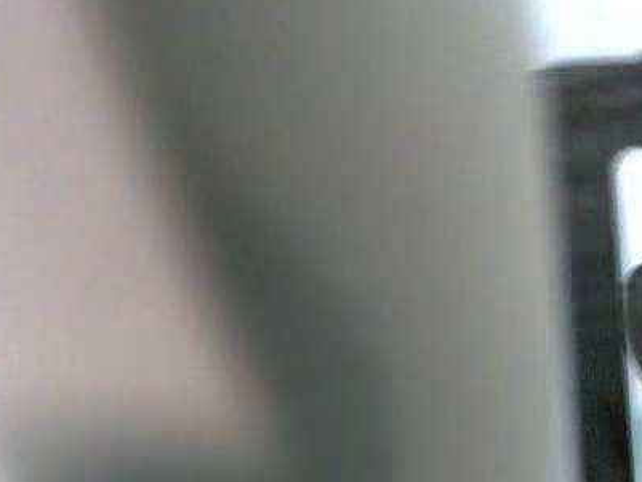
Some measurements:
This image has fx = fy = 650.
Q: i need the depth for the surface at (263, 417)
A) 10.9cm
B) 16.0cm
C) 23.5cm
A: A
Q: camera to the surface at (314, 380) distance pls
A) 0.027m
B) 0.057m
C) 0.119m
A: C
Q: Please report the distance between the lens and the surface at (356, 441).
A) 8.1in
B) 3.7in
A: B
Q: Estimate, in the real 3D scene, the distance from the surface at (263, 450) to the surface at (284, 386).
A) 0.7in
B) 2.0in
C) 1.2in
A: A
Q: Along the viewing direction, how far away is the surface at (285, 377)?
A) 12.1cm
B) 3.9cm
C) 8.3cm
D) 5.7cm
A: A
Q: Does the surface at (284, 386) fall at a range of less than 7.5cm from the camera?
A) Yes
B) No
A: B
